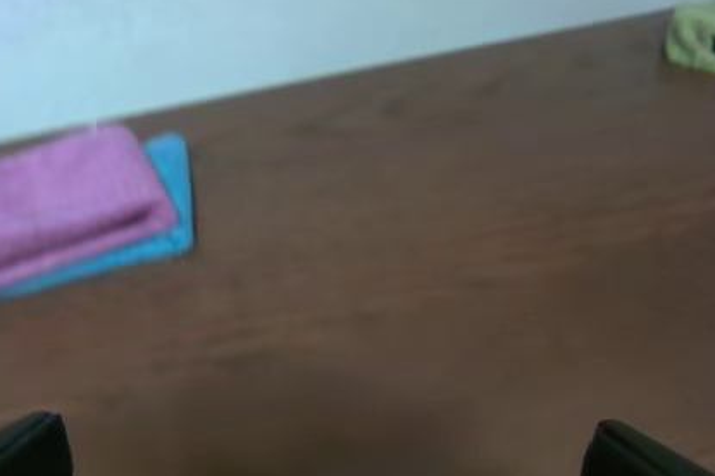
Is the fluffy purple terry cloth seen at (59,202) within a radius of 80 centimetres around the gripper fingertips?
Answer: Yes
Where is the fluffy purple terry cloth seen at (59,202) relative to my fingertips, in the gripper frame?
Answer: Left by 18.1 centimetres, down by 7.0 centimetres and forward by 28.7 centimetres
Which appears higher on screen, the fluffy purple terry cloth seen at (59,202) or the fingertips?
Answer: The fluffy purple terry cloth seen at (59,202)
